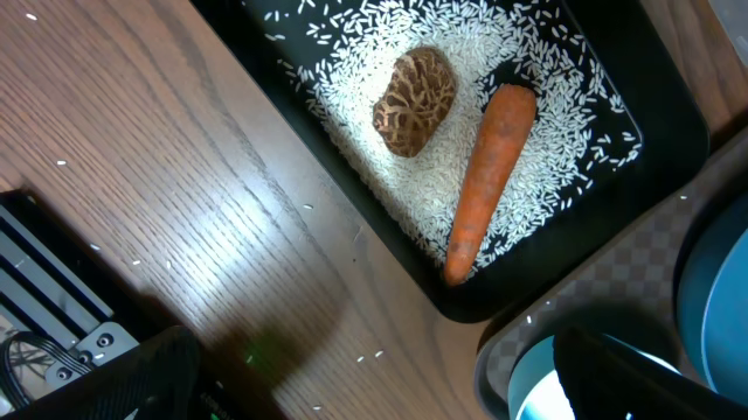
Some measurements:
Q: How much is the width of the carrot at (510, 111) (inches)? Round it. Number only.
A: 1
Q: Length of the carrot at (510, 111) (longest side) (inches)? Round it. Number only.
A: 5
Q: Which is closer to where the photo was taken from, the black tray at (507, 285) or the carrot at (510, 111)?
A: carrot
